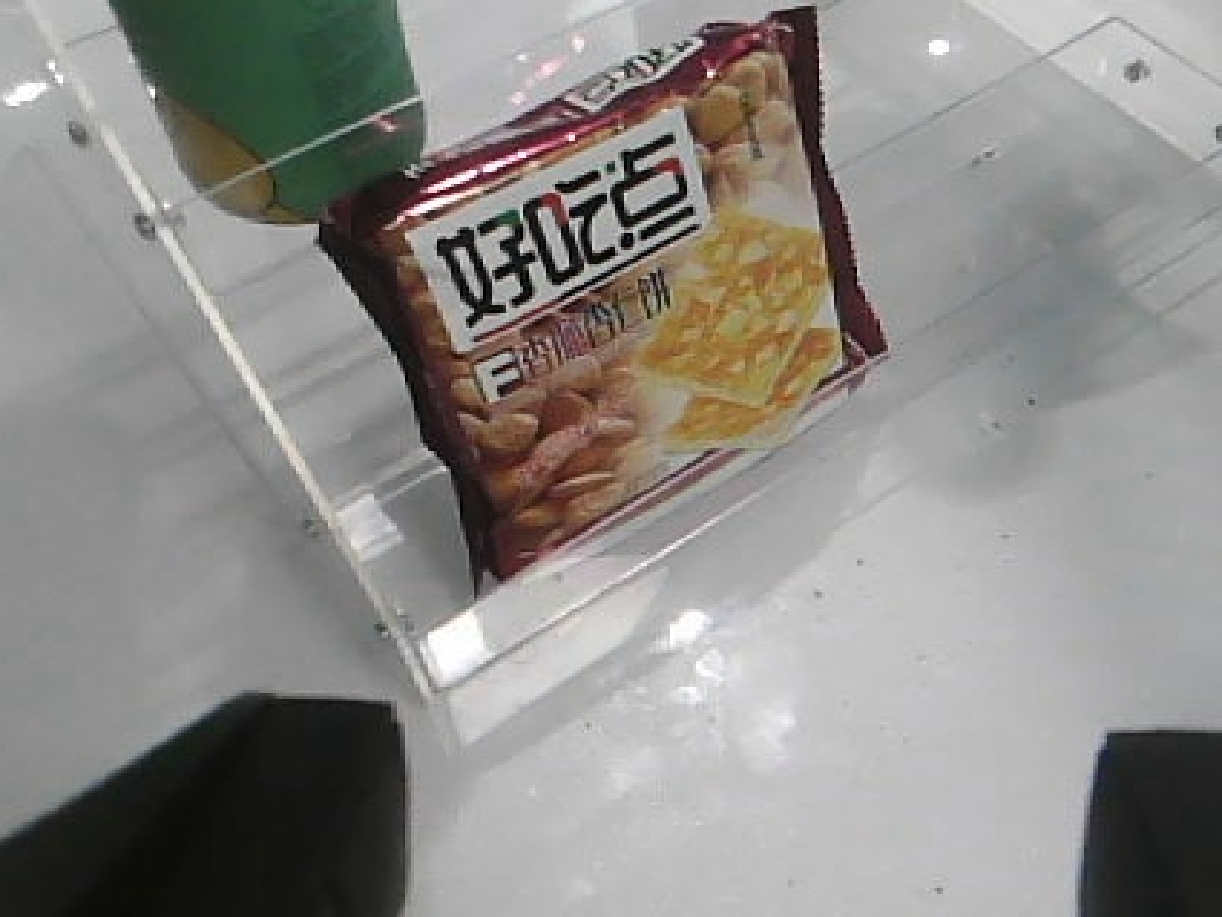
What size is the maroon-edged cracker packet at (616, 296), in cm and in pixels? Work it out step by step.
Real size ≈ 13.6 cm
Endpoints: (411, 394), (835, 193)
Size in the image = √((835 - 411)² + (394 - 193)²) = 469 px
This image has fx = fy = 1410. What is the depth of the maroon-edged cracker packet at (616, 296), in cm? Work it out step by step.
Distance = focal length × real size / size in the image = 1410 × 13.6 / 469 = 40.9 cm
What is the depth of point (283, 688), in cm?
40.4
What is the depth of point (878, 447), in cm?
45.3
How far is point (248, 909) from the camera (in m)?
0.086
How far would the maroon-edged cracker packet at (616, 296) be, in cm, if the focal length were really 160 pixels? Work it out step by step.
Distance = focal length × real size / size in the image = 160 × 13.6 / 469 = 4.6 cm
